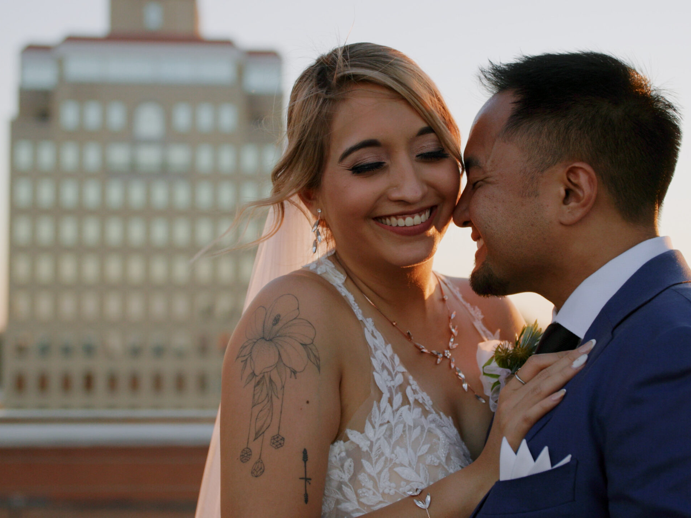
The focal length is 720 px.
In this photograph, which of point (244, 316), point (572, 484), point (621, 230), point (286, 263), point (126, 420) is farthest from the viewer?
point (126, 420)

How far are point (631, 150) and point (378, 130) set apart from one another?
2.77ft

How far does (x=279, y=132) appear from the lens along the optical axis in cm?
289

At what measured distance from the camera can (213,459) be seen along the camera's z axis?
2.94 metres

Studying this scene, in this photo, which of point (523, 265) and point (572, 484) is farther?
point (523, 265)

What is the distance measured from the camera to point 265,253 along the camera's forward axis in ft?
10.5

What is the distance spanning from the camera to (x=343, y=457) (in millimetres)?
2339

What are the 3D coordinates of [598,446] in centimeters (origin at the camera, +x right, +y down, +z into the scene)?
(59, 43, 164)

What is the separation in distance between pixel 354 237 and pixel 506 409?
960 mm

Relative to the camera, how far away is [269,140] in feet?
10.3

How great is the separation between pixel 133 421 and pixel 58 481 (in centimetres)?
632

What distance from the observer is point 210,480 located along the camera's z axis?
2940 mm

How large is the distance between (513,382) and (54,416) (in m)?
4.25

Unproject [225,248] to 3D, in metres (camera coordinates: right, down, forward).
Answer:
(-0.49, -0.04, 2.99)

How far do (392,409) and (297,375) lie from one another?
456 mm

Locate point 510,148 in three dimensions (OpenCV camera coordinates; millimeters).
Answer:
(499, -336, 2161)

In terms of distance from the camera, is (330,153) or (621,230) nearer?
(621,230)

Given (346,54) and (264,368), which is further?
(346,54)

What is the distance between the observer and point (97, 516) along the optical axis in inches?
333

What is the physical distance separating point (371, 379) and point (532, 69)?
1139 millimetres

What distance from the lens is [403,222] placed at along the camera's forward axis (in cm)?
255

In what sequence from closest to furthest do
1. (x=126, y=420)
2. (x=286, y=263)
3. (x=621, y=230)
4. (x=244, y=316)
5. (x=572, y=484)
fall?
(x=572, y=484) → (x=621, y=230) → (x=244, y=316) → (x=286, y=263) → (x=126, y=420)

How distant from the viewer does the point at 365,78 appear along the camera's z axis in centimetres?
251
